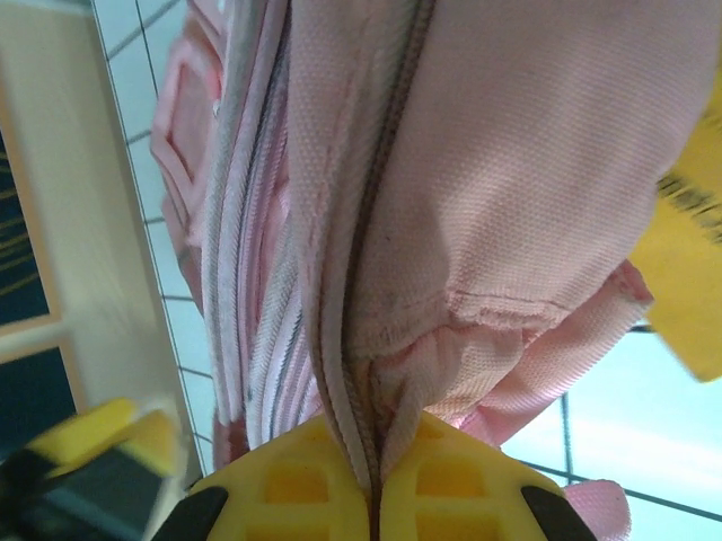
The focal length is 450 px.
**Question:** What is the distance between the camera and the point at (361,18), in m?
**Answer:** 0.067

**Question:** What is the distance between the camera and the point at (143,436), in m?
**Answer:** 0.250

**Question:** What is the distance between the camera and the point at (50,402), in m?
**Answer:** 0.560

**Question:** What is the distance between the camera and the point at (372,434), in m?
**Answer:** 0.079

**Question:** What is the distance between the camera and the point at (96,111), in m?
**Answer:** 0.586

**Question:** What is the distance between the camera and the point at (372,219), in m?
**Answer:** 0.077

